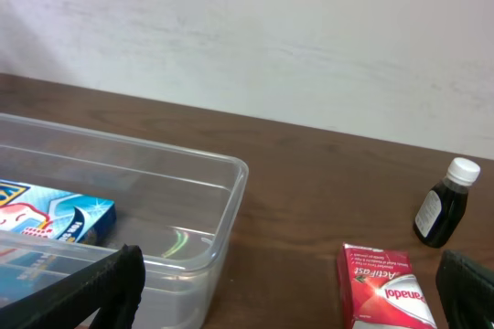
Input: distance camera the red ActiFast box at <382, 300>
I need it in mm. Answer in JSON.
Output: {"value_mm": 247}
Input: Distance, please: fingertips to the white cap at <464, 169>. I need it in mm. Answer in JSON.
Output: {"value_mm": 303}
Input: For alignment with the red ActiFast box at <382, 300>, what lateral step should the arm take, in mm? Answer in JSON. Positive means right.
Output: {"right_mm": 77}
